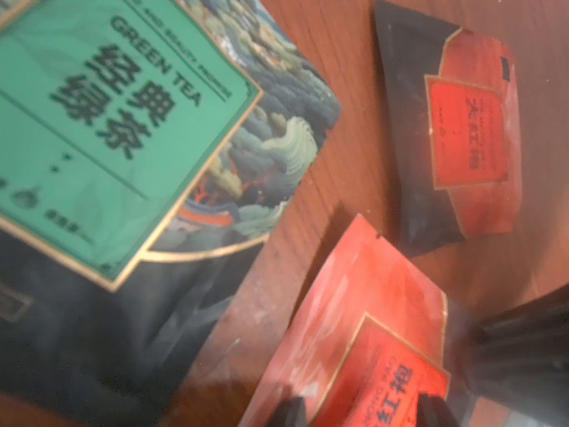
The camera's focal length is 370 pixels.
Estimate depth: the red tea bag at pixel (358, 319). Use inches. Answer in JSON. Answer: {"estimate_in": 4.4}
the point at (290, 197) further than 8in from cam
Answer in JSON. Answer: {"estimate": false}
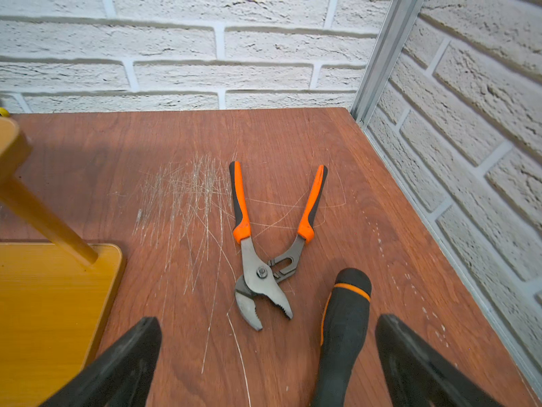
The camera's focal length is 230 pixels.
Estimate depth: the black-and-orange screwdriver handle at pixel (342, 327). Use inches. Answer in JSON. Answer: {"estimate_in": 7.2}
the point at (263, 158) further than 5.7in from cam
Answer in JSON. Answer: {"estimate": true}
